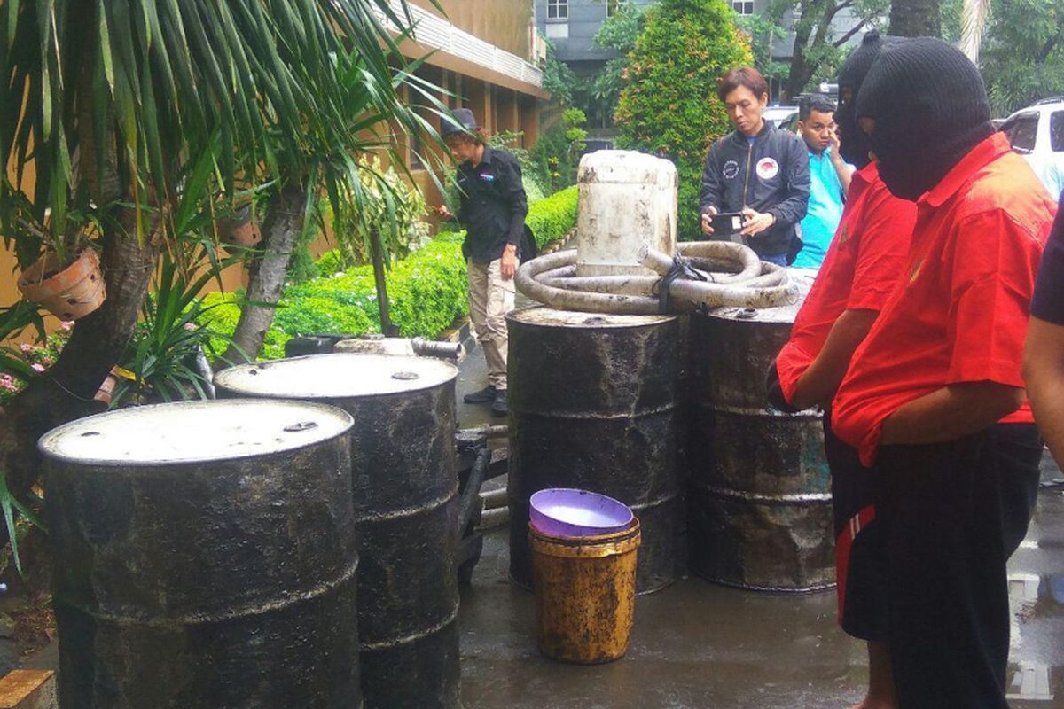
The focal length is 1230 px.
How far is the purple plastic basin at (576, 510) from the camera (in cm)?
463.7
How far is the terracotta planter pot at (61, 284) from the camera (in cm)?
350.6
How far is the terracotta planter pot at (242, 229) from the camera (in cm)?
459.8
